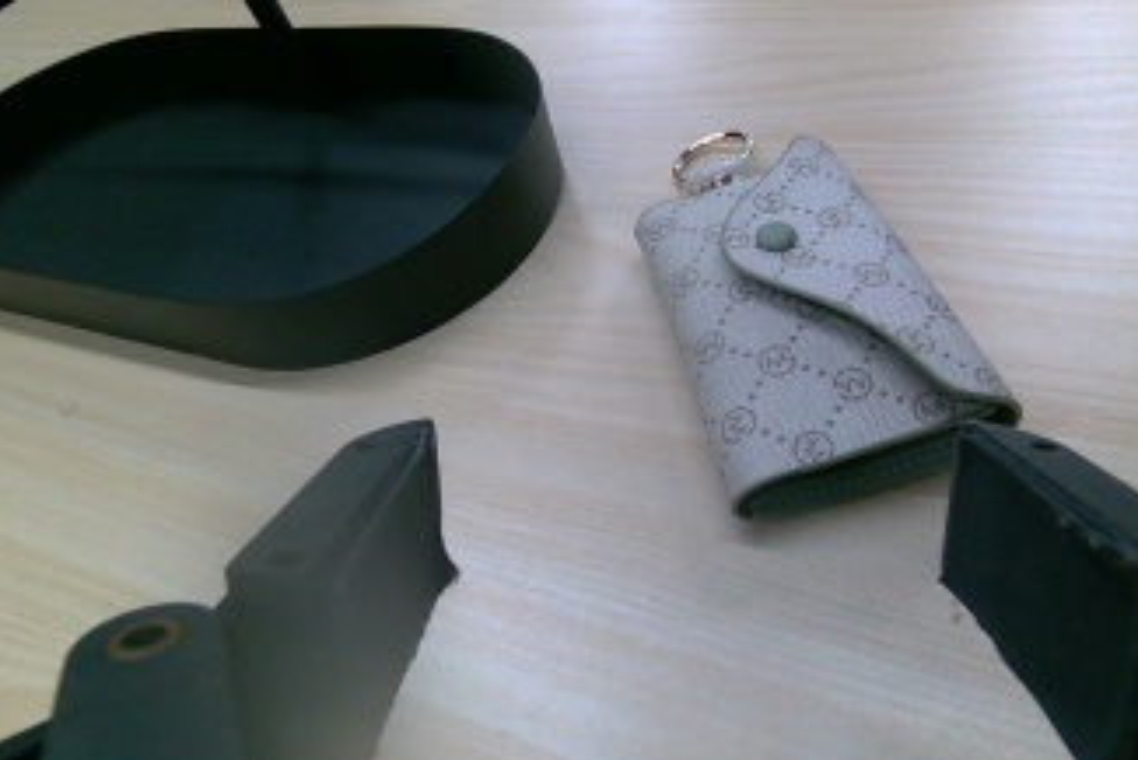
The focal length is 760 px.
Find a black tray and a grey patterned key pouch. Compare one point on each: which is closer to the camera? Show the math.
Black tray: pixel (246, 197), depth ~ 30.5 cm
Grey patterned key pouch: pixel (842, 369), depth ~ 17.2 cm
Depths: 17.2 < 30.5
Answer: grey patterned key pouch
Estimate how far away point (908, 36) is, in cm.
28.7
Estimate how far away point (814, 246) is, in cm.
19.0
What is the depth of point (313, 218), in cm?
28.6
